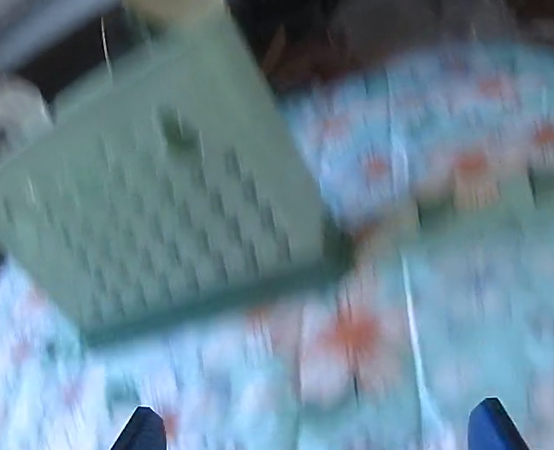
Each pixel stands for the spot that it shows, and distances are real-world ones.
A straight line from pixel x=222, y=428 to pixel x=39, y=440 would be 14.0cm long.
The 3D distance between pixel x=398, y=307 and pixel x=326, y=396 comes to 5.3cm.
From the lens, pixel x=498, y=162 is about 27.5cm away.
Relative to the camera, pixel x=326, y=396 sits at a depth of 20.9cm.
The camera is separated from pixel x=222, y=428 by 21.7cm.
